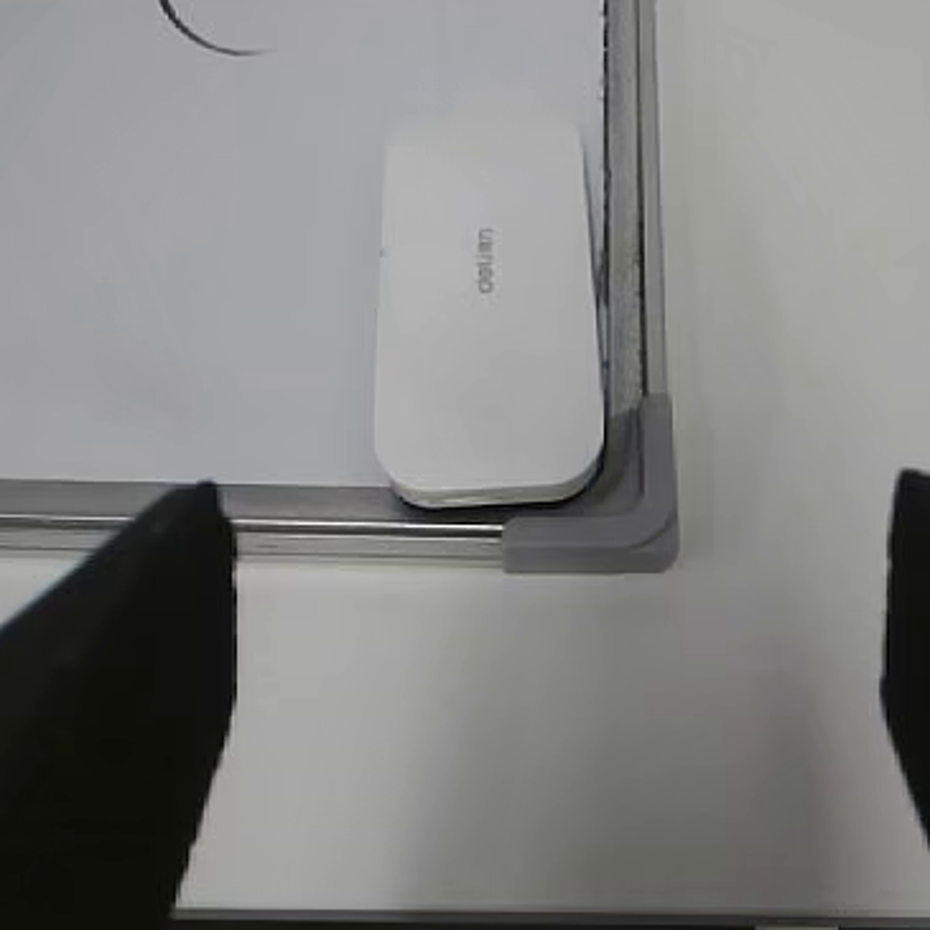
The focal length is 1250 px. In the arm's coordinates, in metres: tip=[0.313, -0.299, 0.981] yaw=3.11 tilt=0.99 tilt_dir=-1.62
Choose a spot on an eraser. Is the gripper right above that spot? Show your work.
Eraser: pixel (487, 301)
Going straight down, the gripper lands at: (518, 875)
Offset right in the image ~ -0.010 m
Offset up in the image ~ 0.151 m
Image right, in the arm's axes = (cos(yaw), sin(yaw)) = (cos(3.11), sin(3.11)) = (-1.000, 0.032)
Image up, in the arm's axes = (-sin(yaw), cos(yaw)) = (-0.032, -1.000)
Move = offset right * image right + offset up * image up = -0.010 * (-1.000, 0.032) + 0.151 * (-0.032, -1.000) = (0.005, -0.151) m
Goal = tip + move = (0.313, -0.299) + (0.005, -0.151) = (0.318, -0.450) m
Length of the move = sqrt(0.005**2 + (-0.151)**2) = 0.151 m
Lined up (within 0.02 m)? 0.151 >= 0.02, so no
